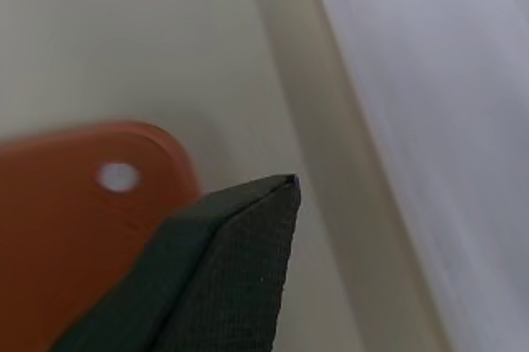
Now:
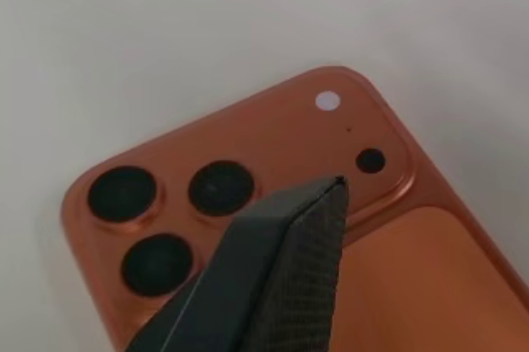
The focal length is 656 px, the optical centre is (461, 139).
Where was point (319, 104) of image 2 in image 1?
[106, 182]
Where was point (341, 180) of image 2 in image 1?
on the gripper
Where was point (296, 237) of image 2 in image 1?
on the gripper
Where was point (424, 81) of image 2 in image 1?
[262, 159]
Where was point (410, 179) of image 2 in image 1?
hidden
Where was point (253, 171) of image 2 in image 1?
out of view
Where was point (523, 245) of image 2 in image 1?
out of view
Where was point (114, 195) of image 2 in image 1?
out of view
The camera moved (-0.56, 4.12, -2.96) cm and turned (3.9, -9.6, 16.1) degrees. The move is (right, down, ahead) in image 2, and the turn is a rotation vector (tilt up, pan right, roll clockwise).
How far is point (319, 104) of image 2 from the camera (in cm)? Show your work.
Match in image 1: (106, 182)
Lens distortion: small
Corrected for the turn = (106, 182) rotated by (-3.9, 9.6, -16.1) degrees = (263, 299)
Disparity in y = 299 - 104 = 195 px
Pixels from centre = 299 - 139 = 160 px
Depth = (focal length * move down - pixels from centre * move ahead) / disparity = (656 * 4.12 - 160 * (-2.96)) / 195 = (2702.72 - (-473.6)) / 195 = 3176.32 / 195 = 16.3 cm
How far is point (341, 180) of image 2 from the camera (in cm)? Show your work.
Match in image 1: it moves with the camera, so can't triangulate
Estimated depth: about 11.0 cm
